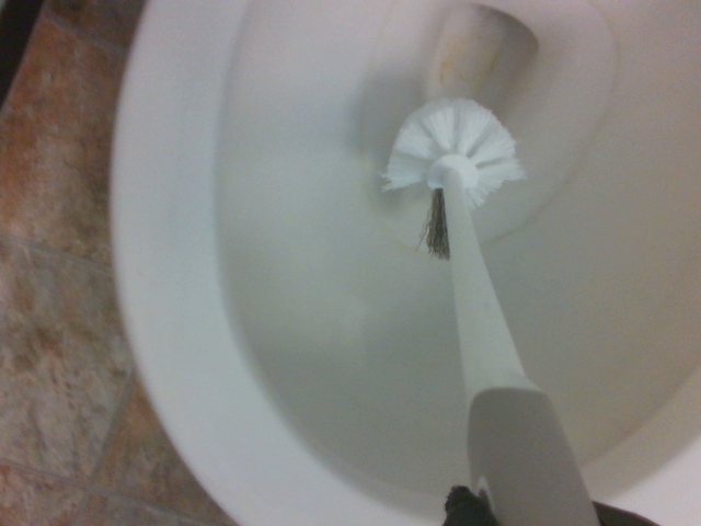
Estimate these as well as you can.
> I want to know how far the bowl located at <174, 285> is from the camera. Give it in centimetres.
Roughly 25.9 centimetres from the viewpoint.
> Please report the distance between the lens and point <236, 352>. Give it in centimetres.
Point <236, 352> sits about 26.4 centimetres away.
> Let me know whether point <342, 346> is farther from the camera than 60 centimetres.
nope
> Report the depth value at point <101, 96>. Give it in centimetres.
Point <101, 96> sits about 62.7 centimetres away.
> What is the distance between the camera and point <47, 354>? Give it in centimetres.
Looks like 62.1 centimetres.
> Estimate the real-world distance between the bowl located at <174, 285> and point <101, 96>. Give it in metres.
That's roughly 0.434 metres.
